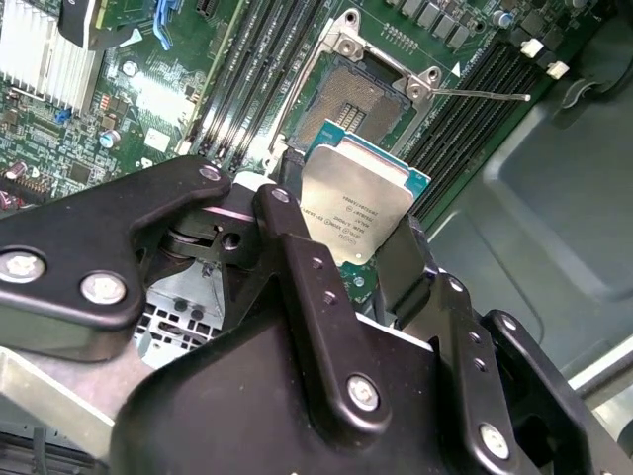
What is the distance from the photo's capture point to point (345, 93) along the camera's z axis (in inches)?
8.82

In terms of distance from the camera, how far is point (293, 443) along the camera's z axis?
5.7 centimetres

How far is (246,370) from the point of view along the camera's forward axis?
0.207 ft

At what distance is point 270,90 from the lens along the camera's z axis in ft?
0.728

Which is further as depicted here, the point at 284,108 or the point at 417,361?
the point at 284,108

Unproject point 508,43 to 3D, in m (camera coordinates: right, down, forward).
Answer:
(0.099, -0.098, 0.198)

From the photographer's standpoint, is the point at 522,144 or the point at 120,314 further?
the point at 522,144

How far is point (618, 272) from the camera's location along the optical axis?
150 millimetres

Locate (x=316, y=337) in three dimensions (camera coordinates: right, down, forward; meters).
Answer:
(0.000, 0.018, 0.067)

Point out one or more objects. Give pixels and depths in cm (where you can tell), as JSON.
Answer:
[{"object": "thin locking lever", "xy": [503, 96]}, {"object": "cpu", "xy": [358, 203], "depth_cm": 14.7}]

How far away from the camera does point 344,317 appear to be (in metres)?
0.076

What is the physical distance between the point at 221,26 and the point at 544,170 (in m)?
0.190

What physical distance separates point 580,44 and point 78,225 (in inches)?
10.21

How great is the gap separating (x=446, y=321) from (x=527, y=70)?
187 millimetres

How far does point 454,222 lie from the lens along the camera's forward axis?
258 mm

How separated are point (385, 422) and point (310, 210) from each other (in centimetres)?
9.7

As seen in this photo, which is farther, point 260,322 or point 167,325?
point 167,325

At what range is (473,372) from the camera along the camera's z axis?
8.2cm
